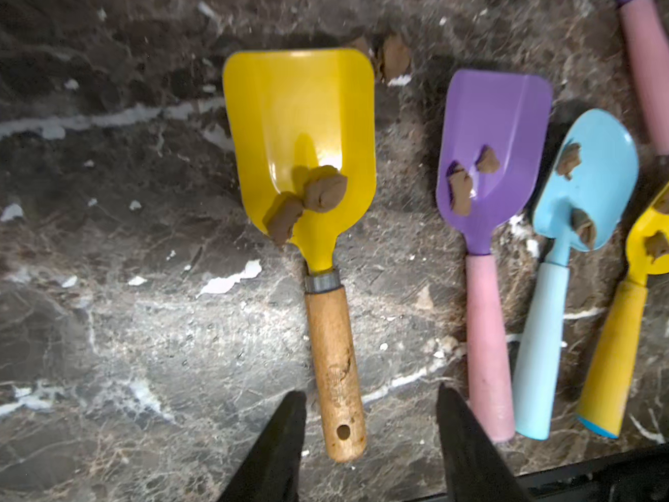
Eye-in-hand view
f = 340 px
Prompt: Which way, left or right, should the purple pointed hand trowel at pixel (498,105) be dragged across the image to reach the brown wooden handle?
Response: left

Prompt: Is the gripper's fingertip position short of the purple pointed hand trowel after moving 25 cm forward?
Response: Nope

